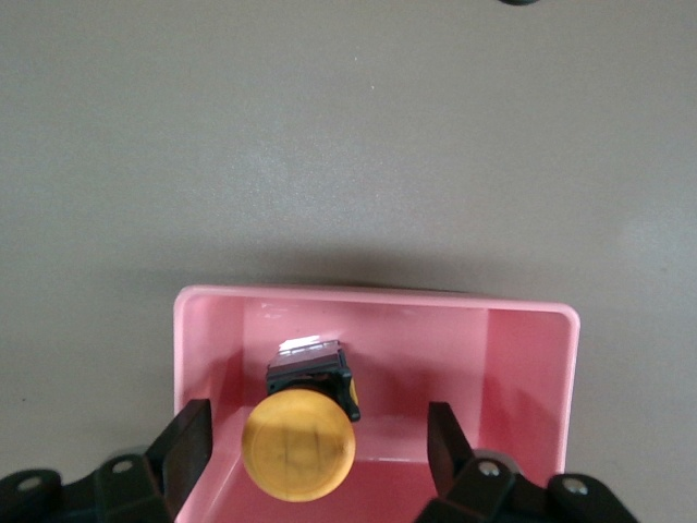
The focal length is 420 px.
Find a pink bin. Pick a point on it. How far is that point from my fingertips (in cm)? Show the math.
Where the fingertips would meet: pixel (323, 416), depth ≈ 16.4 cm
Pink bin: pixel (497, 359), depth ≈ 20.8 cm
Ahead = object depth − fingertip depth = 20.8 − 16.4 = 4.4 cm
Right of the fingertips ≈ 8.3 cm
Down from the fingertips ≈ -1.2 cm
Total distance = √(ahead² + right² + down²) = √(4.4² + 8.3² + (-1.2)²) = 9.5 cm
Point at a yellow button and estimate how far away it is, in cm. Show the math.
Position in the image: (298, 440)
Edge pixels: (242, 445), (355, 445)
Span in the image = 355 − 242 = 113 px
True span ≈ 3.8 cm
Distance from the camera = focal length × true span ÷ span in the image = 420 × 3.8 ÷ 113 = 14.1 cm
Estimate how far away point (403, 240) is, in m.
0.216
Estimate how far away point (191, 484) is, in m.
0.133
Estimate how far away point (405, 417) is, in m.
0.222
